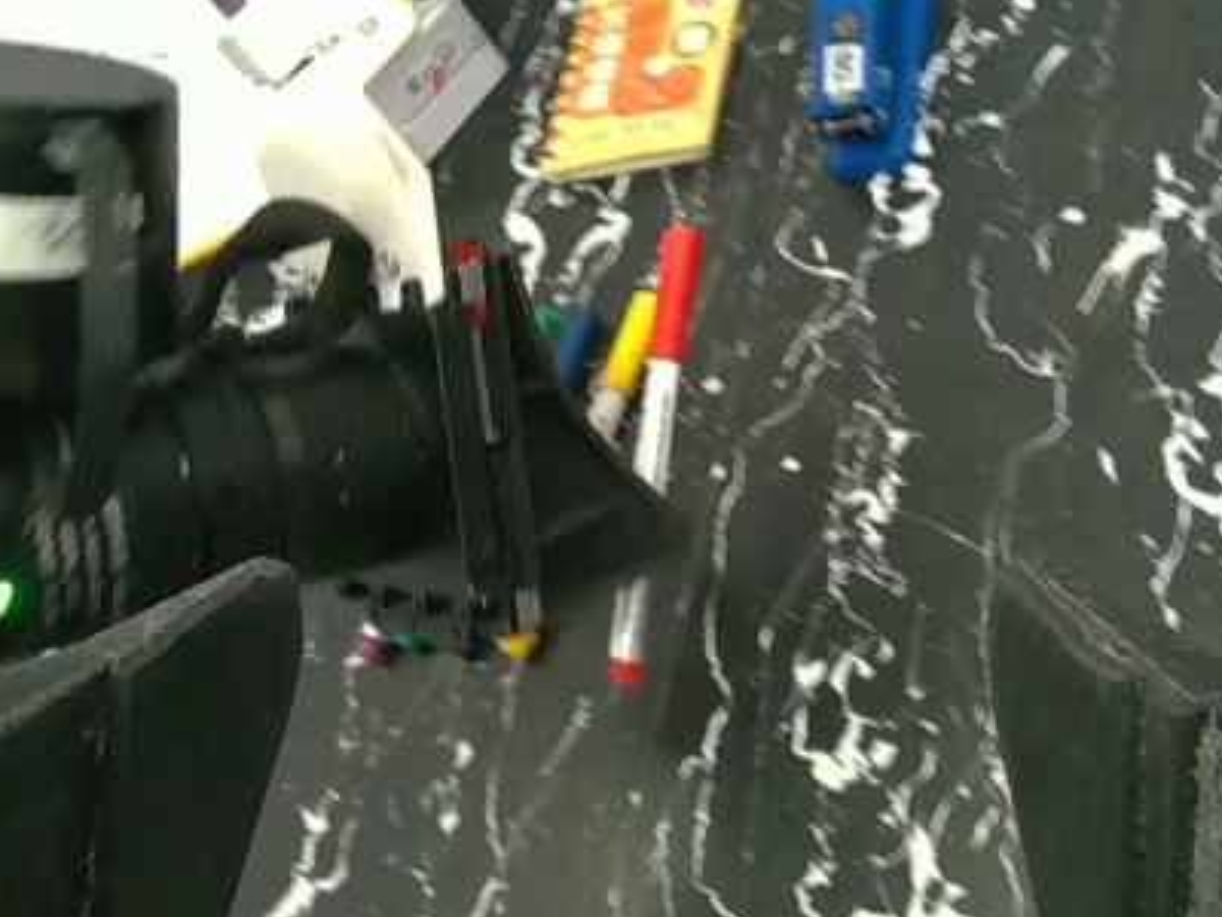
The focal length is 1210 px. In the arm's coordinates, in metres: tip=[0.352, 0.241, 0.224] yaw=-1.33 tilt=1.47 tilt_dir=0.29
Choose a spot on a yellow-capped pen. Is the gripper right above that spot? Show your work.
Yellow-capped pen: at (621, 377)
Spot straight below the gripper: (1025, 906)
Offset right in the picture ≈ -0.115 m
Offset up in the picture ≈ 0.196 m
Picture right, in the arm's axes = (cos(yaw), sin(yaw)) = (cos(-1.33), sin(-1.33)) = (0.238, -0.971)
Picture up, in the arm's axes = (-sin(yaw), cos(yaw)) = (0.971, 0.238)
Move = offset right × picture right + offset up × picture up = -0.115 × (0.238, -0.971) + 0.196 × (0.971, 0.238) = (0.163, 0.158) m
New position = tip + move = (0.352, 0.241) + (0.163, 0.158) = (0.515, 0.399) m
Distance to move = √(0.163² + 0.158²) = 0.227 m
Lined up (within 0.02 m)? 0.227 ≥ 0.02, so no
